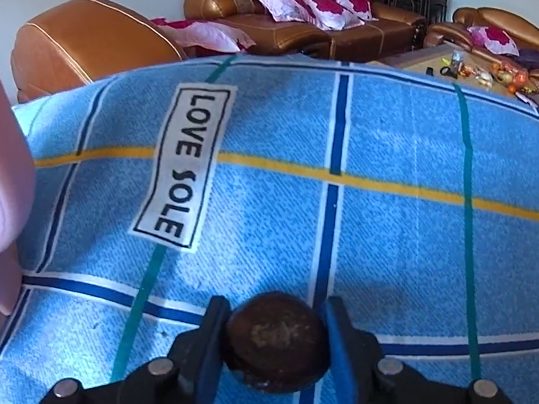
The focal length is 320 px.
The real-world width of the dark round fruit is close to 3.3 cm.
